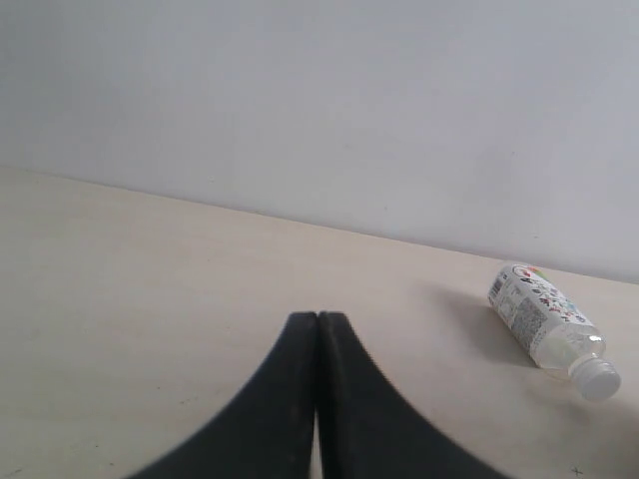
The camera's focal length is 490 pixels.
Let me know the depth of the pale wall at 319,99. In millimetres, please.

641 millimetres

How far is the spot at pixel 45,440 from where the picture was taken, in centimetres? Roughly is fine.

31 centimetres

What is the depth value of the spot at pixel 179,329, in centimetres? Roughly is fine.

43 centimetres

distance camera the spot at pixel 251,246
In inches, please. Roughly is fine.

24 inches

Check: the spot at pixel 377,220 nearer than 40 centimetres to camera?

No

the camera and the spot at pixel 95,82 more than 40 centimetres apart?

Yes

